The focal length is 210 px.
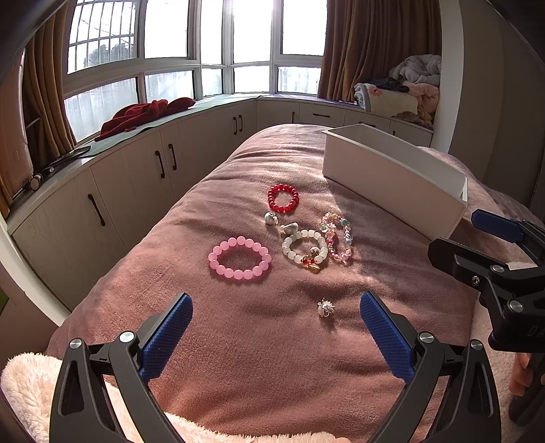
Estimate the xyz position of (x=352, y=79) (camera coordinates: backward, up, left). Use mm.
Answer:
(-1402, 1407, -698)

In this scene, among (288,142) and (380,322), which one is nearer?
(380,322)

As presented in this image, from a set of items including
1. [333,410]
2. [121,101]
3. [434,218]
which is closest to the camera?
[333,410]

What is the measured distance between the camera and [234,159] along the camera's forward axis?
52.1 centimetres

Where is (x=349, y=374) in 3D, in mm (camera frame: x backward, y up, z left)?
(-165, -138, -74)

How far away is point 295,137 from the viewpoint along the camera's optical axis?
1.901ft

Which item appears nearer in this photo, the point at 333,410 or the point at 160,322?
the point at 160,322

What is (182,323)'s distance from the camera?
9.5cm

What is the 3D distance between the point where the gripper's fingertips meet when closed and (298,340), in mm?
99

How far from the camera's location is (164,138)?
74.1cm

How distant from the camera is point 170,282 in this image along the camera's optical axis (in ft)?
0.782

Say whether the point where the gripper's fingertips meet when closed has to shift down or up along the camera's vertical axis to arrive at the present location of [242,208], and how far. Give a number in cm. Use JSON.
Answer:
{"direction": "up", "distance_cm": 8.0}

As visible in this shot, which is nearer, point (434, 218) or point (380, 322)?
point (380, 322)

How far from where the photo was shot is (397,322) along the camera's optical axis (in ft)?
0.253

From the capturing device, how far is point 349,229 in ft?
1.017

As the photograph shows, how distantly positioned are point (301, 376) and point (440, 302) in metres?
0.209

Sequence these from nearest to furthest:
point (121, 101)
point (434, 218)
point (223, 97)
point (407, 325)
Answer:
point (407, 325)
point (434, 218)
point (121, 101)
point (223, 97)

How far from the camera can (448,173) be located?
0.322m

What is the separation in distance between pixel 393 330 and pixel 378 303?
0.022 metres

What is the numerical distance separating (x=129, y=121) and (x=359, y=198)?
1.084 metres

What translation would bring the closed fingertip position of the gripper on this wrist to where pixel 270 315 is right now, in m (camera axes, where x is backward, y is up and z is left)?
(-0.085, -0.051, 0.004)

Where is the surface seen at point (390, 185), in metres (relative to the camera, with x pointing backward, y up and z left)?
(-0.314, 0.086, -0.199)

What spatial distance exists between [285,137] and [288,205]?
346 millimetres

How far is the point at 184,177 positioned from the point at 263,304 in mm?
931

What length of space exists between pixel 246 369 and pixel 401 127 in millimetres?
1724

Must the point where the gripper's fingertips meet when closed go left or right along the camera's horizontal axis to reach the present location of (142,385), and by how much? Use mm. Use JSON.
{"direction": "left", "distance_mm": 40}

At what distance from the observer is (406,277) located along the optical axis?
24.3cm
